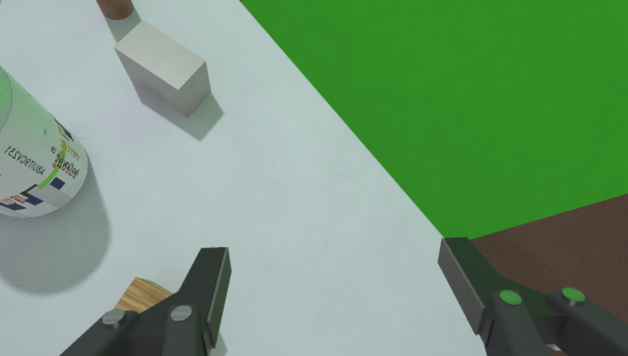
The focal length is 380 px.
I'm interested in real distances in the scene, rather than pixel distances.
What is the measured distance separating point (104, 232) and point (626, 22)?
51.6 cm

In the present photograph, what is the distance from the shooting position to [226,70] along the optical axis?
0.35 metres

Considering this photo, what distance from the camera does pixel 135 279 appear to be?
0.787ft

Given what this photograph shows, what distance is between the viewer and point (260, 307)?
0.946 ft

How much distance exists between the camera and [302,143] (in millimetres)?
336

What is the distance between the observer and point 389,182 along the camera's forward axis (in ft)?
1.11

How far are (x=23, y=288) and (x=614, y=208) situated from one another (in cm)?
186.4

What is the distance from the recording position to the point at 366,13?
66.3 cm

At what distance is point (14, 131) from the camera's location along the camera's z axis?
0.674 feet

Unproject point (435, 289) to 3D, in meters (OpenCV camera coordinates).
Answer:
(0.100, 0.092, 0.314)

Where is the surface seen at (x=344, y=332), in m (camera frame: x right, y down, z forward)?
(0.024, 0.119, 0.292)

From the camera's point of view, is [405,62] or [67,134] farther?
[405,62]

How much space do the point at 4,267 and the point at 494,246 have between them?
1.41 metres

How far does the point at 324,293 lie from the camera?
0.30m

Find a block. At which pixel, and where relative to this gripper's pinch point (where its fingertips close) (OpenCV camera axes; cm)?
(164, 68), offset (-11.9, -10.6, 17.0)

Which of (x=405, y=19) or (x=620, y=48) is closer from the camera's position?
(x=620, y=48)

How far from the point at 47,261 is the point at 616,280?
5.779 feet

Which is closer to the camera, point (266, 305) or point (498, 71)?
point (266, 305)
